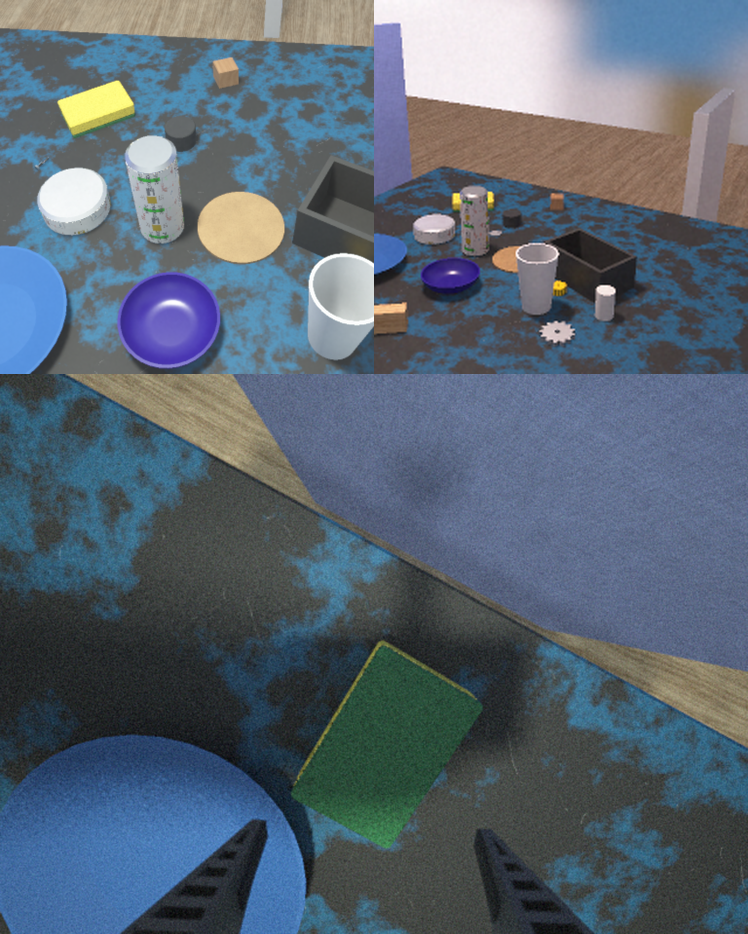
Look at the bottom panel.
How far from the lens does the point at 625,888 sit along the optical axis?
9.36 inches

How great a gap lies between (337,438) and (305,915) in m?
0.504

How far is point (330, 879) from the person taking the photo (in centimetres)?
23.7

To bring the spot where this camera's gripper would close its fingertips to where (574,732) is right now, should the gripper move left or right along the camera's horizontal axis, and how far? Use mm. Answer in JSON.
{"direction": "right", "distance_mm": 118}

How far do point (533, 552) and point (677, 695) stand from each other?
1047 mm

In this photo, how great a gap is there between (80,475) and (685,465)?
338mm

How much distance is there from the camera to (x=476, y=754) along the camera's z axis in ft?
0.733

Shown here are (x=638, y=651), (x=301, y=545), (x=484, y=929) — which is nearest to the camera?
(x=301, y=545)

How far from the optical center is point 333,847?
233 mm

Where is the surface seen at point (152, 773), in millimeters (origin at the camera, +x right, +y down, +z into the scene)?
(-127, 69, 217)

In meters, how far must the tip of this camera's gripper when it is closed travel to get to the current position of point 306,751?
0.127

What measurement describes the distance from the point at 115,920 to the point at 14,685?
155 mm

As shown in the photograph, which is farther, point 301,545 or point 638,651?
point 638,651

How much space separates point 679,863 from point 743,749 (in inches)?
3.14

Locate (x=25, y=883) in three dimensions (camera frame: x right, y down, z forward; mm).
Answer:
(-200, 132, 216)

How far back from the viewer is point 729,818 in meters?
0.230

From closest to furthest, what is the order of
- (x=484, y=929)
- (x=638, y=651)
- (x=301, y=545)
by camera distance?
(x=301, y=545) < (x=484, y=929) < (x=638, y=651)

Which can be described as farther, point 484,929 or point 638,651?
point 638,651

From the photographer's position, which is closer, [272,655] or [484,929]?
[272,655]

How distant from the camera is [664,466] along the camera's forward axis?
23.1 centimetres

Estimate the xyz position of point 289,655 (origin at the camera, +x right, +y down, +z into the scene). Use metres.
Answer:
(-0.048, 0.001, 0.214)

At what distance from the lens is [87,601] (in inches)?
8.23

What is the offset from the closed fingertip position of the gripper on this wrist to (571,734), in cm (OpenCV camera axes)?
(11.7, -0.1, 11.9)

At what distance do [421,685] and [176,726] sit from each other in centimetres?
14.5

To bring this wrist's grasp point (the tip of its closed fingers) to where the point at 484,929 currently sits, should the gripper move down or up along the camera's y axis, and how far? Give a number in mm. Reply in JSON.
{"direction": "down", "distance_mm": 129}

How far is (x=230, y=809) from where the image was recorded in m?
0.223

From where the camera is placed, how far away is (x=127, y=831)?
22.7 cm
